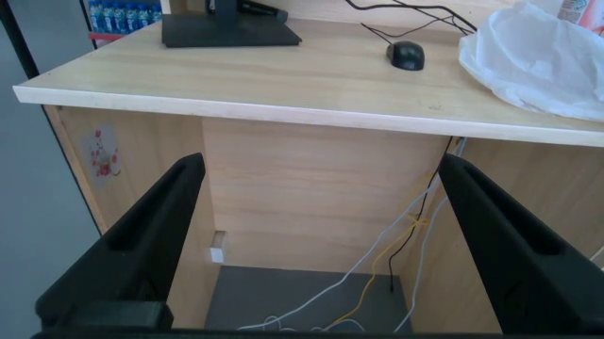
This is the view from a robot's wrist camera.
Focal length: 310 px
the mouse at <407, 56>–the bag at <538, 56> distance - 16.3 centimeters
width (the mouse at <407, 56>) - 5.5 centimeters
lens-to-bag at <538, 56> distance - 34.7 centimeters
